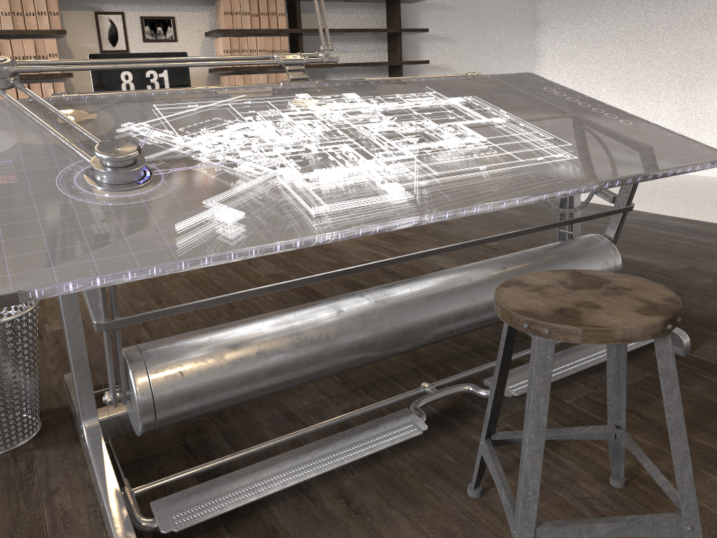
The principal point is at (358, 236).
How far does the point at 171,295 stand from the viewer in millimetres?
2855

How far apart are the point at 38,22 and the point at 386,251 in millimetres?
2720

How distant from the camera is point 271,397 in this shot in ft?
6.14

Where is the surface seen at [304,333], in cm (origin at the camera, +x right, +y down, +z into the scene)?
(-13, 23, 150)

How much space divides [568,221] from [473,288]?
0.39 m

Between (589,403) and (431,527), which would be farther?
(589,403)

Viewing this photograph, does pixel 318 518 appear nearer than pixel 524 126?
Yes

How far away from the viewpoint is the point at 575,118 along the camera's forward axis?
2.09 meters

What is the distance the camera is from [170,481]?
140 cm

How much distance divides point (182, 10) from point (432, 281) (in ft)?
12.4

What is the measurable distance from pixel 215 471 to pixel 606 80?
5.53 meters

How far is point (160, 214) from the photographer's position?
3.97ft

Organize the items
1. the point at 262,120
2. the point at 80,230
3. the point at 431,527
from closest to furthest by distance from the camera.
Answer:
the point at 80,230
the point at 431,527
the point at 262,120

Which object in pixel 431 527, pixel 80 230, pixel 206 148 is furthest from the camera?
pixel 206 148

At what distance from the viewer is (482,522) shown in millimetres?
1300

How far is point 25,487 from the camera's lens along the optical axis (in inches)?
59.0

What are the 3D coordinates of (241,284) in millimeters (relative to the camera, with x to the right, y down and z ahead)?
(-557, 230, 2964)

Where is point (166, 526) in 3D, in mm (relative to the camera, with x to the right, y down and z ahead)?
(-381, 576, 1234)

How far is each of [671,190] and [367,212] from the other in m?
4.11

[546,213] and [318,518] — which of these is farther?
[546,213]

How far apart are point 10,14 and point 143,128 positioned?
3071 millimetres

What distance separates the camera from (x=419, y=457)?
154 cm

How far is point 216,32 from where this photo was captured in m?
4.58
